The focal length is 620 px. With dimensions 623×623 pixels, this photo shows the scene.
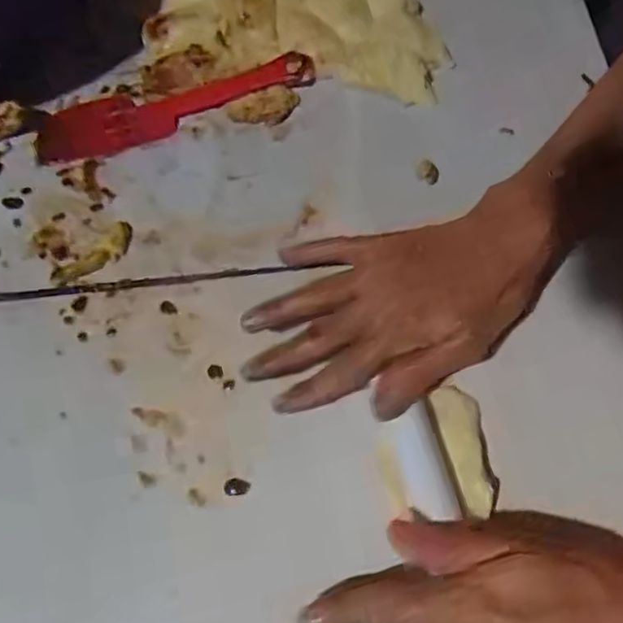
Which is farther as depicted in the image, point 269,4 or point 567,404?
point 567,404

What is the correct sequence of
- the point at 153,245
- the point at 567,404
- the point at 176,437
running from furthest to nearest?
1. the point at 567,404
2. the point at 153,245
3. the point at 176,437

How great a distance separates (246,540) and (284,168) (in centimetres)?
26.5

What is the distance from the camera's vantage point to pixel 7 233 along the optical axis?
17.54 inches

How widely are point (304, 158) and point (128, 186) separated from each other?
124 mm

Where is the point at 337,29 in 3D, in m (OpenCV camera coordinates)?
(0.021, -0.219, 0.472)

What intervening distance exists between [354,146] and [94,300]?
0.674 ft

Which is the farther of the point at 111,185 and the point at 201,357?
the point at 111,185

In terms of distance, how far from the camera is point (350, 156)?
448mm

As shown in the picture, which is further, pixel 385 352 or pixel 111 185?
pixel 111 185

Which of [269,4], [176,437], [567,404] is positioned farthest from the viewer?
[567,404]

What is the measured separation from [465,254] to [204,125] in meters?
0.233

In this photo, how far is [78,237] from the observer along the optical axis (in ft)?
1.442

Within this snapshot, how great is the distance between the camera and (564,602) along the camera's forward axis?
266 millimetres

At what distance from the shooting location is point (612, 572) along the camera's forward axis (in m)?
0.271

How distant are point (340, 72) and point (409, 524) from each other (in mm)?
332

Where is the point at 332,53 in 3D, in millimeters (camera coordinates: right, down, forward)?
(17, -199, 468)

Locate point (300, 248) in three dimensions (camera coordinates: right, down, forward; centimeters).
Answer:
(-0.5, -4.1, 39.3)

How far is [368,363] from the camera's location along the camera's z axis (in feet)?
1.111

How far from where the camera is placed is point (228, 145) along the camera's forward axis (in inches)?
17.97

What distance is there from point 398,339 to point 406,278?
0.115ft

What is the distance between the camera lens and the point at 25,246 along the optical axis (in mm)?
441

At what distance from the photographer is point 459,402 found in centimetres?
36.0
